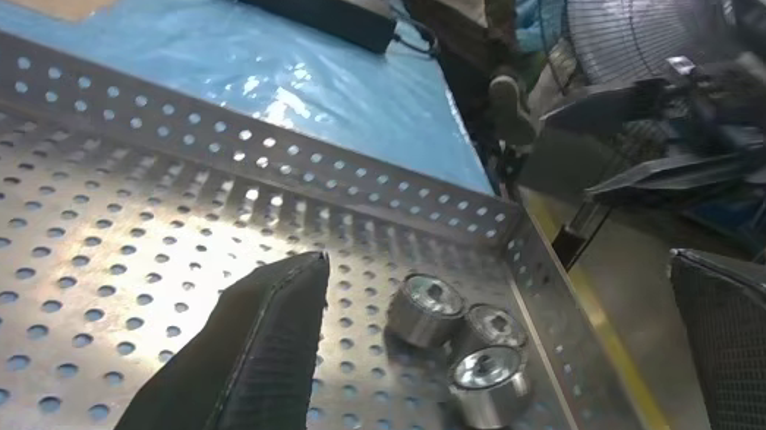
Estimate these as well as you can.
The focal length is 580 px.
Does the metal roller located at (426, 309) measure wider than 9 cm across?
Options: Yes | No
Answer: No
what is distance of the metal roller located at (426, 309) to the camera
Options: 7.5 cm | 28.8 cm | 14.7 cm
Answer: 28.8 cm
